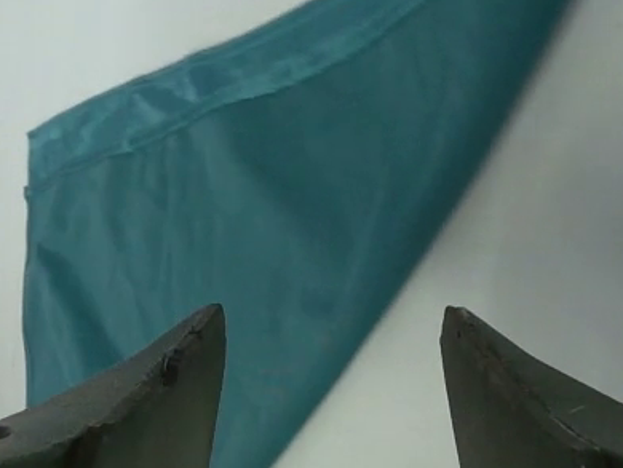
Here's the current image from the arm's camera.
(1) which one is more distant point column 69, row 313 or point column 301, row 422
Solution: point column 69, row 313
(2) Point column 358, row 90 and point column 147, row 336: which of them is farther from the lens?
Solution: point column 147, row 336
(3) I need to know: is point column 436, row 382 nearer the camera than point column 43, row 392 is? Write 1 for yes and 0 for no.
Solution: 1
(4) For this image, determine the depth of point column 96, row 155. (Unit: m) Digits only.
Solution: 0.387
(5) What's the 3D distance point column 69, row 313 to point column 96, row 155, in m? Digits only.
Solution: 0.106
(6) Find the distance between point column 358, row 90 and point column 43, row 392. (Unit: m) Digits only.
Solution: 0.343
